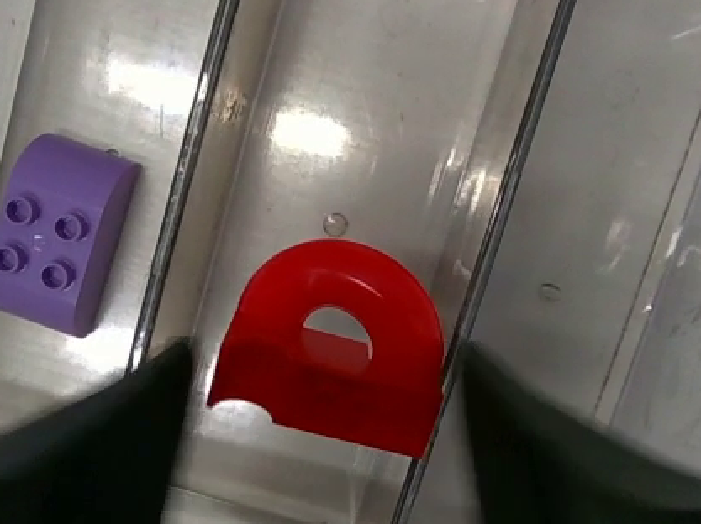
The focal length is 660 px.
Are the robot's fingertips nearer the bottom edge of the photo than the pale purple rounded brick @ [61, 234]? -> yes
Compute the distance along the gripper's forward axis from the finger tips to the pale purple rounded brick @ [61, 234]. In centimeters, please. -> 5.5 cm
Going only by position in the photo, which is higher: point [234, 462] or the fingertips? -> the fingertips
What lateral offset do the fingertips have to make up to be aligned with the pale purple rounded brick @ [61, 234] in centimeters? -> 8.4 cm left
